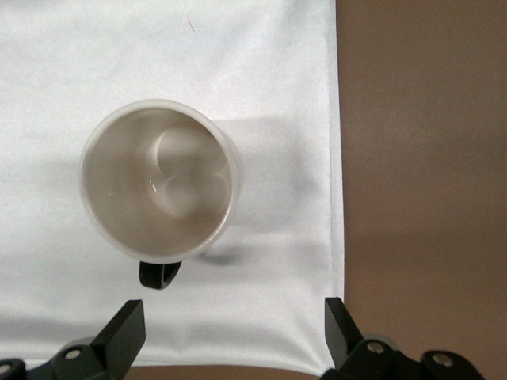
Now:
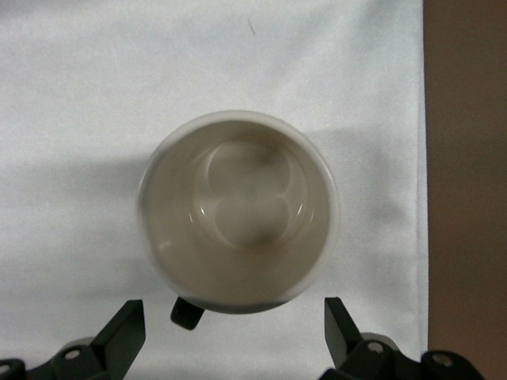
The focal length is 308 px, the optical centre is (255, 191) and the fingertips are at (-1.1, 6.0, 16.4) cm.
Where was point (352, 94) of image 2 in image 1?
[276, 83]
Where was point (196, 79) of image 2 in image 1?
[144, 70]
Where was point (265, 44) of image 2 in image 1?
[203, 40]
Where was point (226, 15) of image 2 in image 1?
[168, 14]
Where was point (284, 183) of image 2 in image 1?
[221, 163]
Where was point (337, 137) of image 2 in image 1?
[266, 120]
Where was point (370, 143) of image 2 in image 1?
[291, 125]
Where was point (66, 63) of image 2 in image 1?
[30, 55]
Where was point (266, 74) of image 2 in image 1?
[204, 65]
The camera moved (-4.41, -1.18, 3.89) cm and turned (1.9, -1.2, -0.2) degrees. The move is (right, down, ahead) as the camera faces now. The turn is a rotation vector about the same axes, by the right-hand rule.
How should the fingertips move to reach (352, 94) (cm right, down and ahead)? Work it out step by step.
Match in image 1: (276, 83)
Lens distortion: small
Without the rotation = (276, 83) rotated by (-1.9, 1.2, 0.2) degrees = (283, 94)
Parallax in x = 283 − 352 = -69 px
Pixels from centre = 283 − 255 = 28 px
Depth = (focal length × move right − pixels from centre × move ahead) / parallax = (308 × (-4.41) − 28 × 3.89) / (-69) = (-1358.28 − 108.92) / (-69) = -1467.2 / (-69) = 21.3 cm
Right of the camera = (x − centre x) × depth / focal length = (352 − 255) × 21.3 / 308 = 6.7 cm
Down from the camera = (y − centre y) × depth / focal length = (94 − 191) × 21.3 / 308 = -6.7 cm
Offset = (right, down, depth) − fingertips = (6.7, -6.7, 21.3) − (-1.1, 6.0, 16.4) = (7.8, -12.7, 4.9) cm
Would the fingertips close on that exact spot? no
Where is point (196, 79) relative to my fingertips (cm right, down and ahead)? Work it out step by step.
Match in image 1: (144, 70)
Lens distortion: small
Without the rotation = (144, 70) rotated by (-1.9, 1.2, 0.2) degrees = (153, 82)
Parallax in x = 153 − 196 = -43 px
Pixels from centre = 153 − 255 = -102 px
Depth = (focal length × move right − pixels from centre × move ahead) / parallax = (308 × (-4.41) − (-102) × 3.89) / (-43) = (-1358.28 − (-396.78)) / (-43) = -961.5 / (-43) = 22.4 cm
Right of the camera = (x − centre x) × depth / focal length = (196 − 255) × 22.4 / 308 = -4.3 cm
Down from the camera = (y − centre y) × depth / focal length = (79 − 191) × 22.4 / 308 = -8.1 cm
Offset = (right, down, depth) − fingertips = (-4.3, -8.1, 22.4) − (-1.1, 6.0, 16.4) = (-3.2, -14.1, 6.0) cm
Would the fingertips close on that exact spot? no
